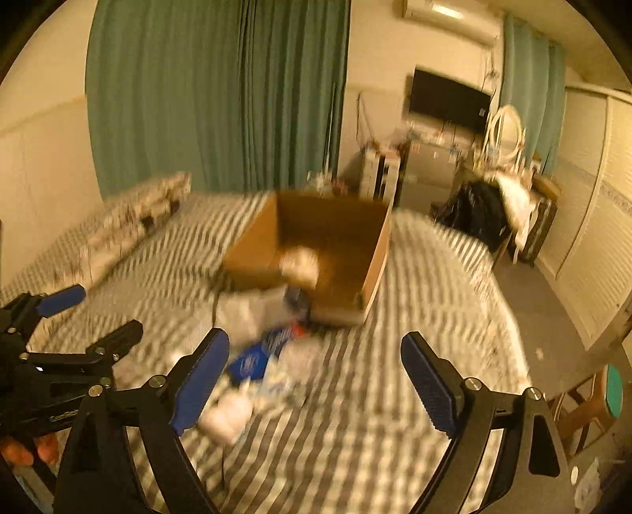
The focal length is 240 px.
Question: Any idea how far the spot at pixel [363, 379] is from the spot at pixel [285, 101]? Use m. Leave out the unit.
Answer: 2.29

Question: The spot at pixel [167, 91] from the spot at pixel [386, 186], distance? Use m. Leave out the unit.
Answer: 1.64

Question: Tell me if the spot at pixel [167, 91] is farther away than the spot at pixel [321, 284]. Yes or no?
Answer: yes

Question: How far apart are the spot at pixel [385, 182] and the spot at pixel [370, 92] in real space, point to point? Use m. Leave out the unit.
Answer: 0.86

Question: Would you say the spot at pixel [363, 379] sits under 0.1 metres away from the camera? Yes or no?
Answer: no

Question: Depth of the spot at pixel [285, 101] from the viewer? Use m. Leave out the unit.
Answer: 1.83

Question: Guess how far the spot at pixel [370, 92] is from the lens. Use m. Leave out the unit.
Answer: 1.67

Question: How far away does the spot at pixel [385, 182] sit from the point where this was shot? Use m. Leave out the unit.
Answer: 1.70

